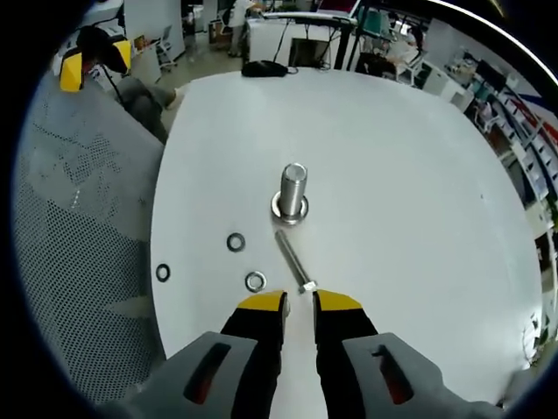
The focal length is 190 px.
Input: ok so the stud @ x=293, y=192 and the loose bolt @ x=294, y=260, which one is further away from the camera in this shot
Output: The loose bolt.
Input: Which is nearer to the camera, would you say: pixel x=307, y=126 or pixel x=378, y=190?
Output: Pixel x=378, y=190.
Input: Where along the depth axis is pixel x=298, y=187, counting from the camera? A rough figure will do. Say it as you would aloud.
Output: One hundred thirty-five millimetres.
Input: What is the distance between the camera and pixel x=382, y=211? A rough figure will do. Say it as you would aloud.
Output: One hundred ninety-six millimetres.
